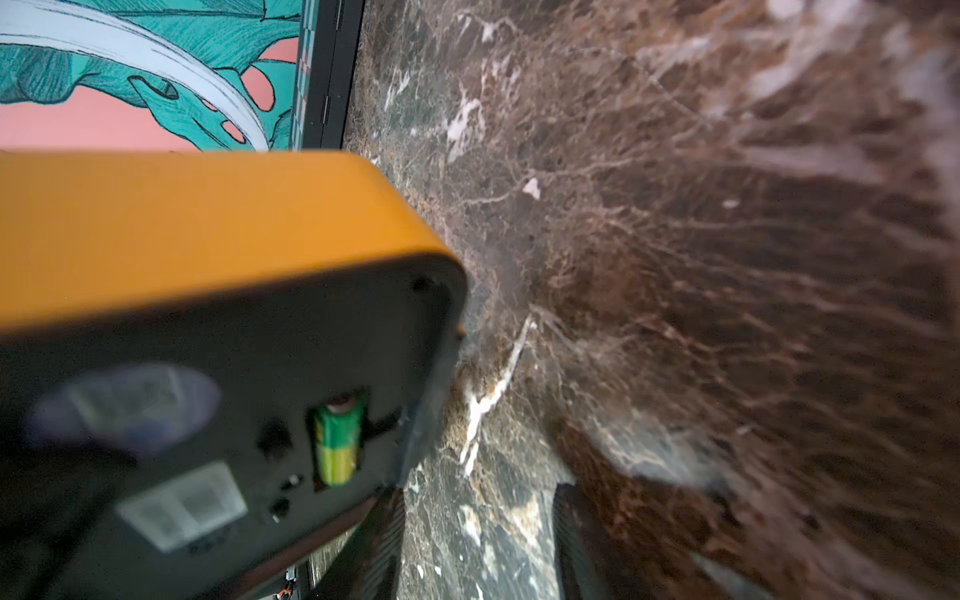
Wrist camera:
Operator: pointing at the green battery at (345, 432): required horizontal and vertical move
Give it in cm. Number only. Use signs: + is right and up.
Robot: -3.3, 2.4
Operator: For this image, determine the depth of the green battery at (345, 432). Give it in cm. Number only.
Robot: 8.5
